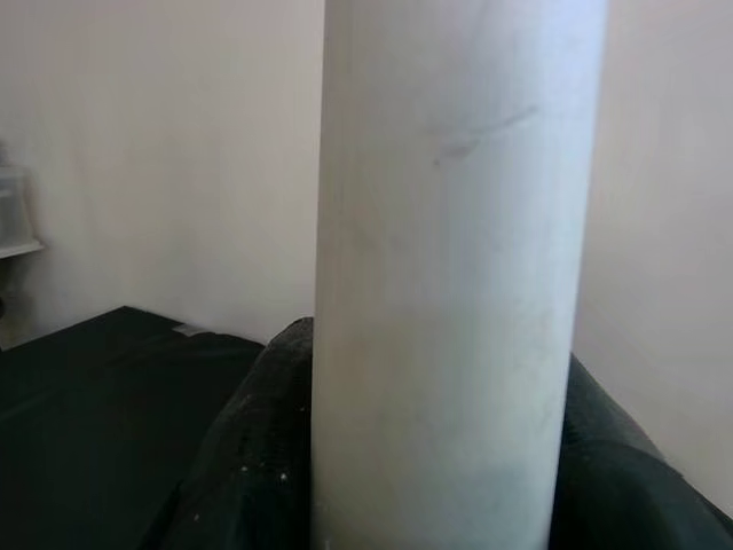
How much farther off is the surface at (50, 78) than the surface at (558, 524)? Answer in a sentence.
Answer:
The surface at (50, 78) is 69.8 cm farther back.
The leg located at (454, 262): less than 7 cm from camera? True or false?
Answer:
True
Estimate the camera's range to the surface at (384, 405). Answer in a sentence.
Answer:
It's 5.5 cm away.
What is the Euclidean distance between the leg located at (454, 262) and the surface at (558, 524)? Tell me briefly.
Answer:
About 3.7 cm, straight-line.
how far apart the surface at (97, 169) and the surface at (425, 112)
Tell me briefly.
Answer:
approx 85.9 cm
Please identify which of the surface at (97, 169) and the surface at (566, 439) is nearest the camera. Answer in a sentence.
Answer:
The surface at (566, 439) is the nearer one.
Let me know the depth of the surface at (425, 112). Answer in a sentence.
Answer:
I'd say 5.3 cm.
